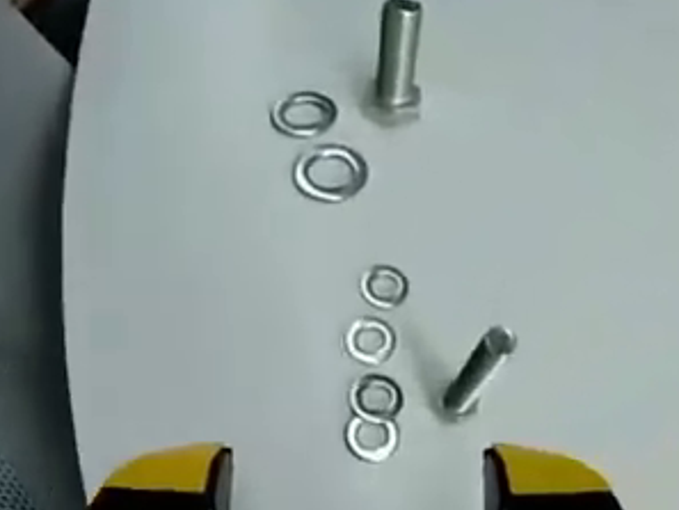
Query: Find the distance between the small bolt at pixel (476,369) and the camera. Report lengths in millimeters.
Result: The depth is 133 mm.
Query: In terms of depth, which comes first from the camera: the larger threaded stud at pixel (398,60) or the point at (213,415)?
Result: Going with the point at (213,415).
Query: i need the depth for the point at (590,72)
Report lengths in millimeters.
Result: Depth: 291 mm.
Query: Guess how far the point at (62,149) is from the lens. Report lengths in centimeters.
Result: Approximately 27.6 cm.
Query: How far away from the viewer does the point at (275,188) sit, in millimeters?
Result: 228 mm.
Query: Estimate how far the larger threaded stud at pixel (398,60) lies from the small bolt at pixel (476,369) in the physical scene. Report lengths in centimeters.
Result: About 15.7 cm, straight-line.
